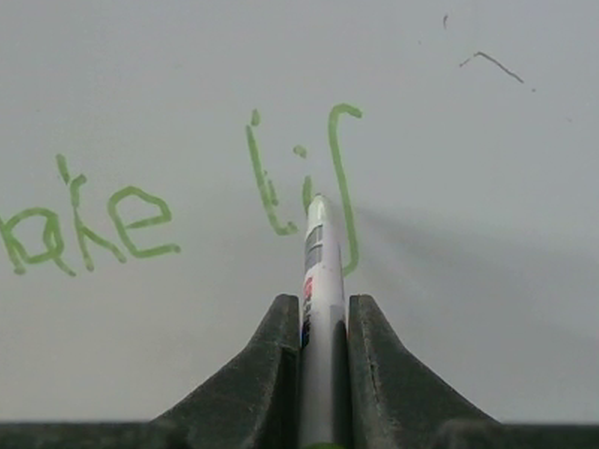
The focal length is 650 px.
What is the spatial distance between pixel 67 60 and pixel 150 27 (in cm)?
3.1

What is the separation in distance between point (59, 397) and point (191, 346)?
62 millimetres

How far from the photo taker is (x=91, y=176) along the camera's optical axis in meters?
0.237

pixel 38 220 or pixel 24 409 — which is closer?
pixel 38 220

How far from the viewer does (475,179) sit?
226 millimetres

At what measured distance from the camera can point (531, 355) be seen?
250mm

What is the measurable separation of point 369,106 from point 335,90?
0.013m

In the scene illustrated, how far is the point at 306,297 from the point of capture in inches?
5.79

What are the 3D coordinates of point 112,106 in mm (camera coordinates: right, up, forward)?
(-64, 41, 229)

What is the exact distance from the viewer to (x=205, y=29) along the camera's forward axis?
0.218m

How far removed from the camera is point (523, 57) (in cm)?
21.1

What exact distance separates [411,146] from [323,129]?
0.031 m

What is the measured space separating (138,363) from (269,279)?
6.5cm

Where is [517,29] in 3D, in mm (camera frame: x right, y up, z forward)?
(71, 64, 209)

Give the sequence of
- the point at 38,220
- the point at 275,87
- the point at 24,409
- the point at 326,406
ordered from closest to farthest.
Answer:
the point at 326,406, the point at 275,87, the point at 38,220, the point at 24,409

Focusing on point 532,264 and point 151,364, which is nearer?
point 532,264

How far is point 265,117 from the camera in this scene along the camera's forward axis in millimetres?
226

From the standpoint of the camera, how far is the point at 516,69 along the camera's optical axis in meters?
0.213

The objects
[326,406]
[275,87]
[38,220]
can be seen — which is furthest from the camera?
[38,220]

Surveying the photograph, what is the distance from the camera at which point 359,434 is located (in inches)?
3.55

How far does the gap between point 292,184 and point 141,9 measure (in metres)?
0.077

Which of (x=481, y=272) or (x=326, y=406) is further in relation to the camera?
(x=481, y=272)

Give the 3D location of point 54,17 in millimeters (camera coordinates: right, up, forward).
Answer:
(-81, 69, 221)
